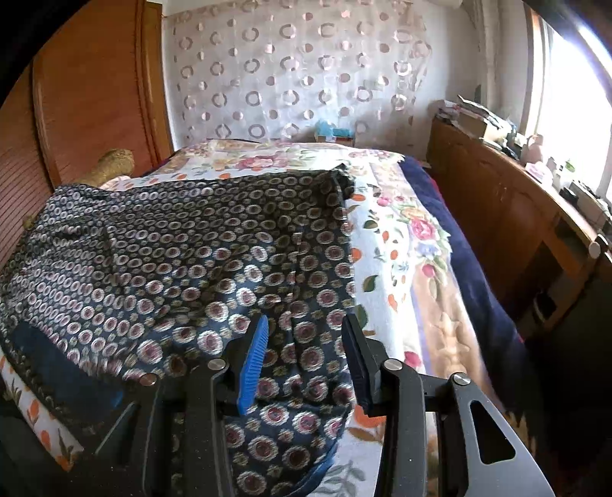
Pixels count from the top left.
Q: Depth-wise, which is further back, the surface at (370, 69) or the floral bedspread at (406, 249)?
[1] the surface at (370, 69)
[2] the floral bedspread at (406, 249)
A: 1
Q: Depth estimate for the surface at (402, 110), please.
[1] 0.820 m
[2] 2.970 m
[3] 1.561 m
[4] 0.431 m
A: 3
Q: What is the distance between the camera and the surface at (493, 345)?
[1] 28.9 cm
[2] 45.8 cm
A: 2
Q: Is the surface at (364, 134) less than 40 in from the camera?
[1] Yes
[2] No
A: 2
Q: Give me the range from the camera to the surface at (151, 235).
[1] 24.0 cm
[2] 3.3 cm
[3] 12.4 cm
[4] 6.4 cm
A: 1
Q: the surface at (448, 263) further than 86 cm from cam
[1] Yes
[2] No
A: 2
